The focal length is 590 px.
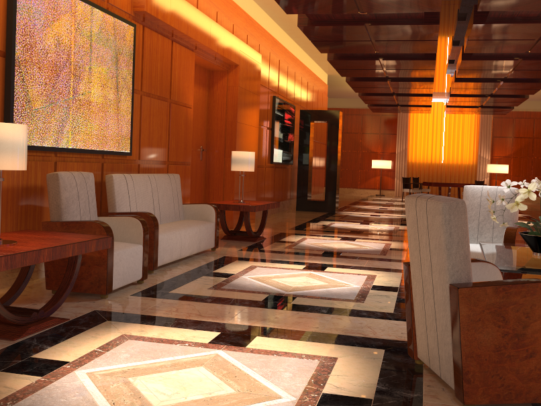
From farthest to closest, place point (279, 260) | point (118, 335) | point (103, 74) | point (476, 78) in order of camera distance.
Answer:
point (476, 78) > point (279, 260) > point (103, 74) > point (118, 335)

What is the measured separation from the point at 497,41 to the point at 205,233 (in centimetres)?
600

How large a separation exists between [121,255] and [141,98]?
268cm

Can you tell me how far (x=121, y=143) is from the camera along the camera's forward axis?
6426mm

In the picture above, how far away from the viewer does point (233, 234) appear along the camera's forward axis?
28.6ft

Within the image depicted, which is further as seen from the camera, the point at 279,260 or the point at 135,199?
the point at 279,260

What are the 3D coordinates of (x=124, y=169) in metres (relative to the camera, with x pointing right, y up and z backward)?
(-1.61, 0.37, -6.64)

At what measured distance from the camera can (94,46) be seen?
582 centimetres

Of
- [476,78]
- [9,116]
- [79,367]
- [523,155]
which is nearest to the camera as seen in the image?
[79,367]

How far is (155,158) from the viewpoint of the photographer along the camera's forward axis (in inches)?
290

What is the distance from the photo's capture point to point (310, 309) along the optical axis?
179 inches

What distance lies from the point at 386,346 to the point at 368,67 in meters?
9.82

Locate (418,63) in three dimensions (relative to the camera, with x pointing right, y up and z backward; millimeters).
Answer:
(3000, 2830, -11866)

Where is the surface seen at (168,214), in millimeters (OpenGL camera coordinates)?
(-1171, -130, -6923)

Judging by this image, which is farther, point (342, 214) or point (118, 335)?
point (342, 214)

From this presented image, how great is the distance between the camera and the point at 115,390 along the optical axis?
2.84 m

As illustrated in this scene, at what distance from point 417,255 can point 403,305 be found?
1782mm

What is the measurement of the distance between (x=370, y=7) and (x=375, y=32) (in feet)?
4.92

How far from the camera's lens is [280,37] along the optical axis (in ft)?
43.2

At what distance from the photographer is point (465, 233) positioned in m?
2.72

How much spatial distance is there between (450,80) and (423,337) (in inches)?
701

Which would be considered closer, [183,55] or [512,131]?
[183,55]

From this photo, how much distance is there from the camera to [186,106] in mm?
8249
